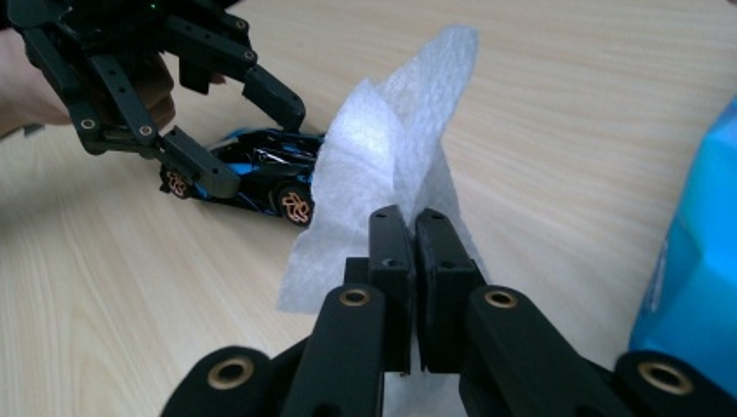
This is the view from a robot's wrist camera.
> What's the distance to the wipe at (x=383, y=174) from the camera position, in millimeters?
approximately 134mm
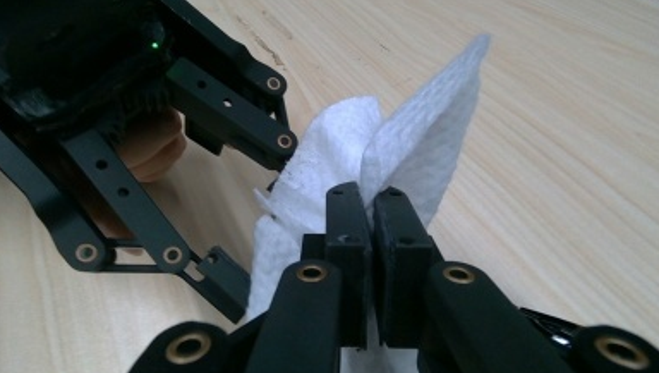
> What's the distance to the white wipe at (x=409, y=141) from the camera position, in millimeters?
approximately 98mm
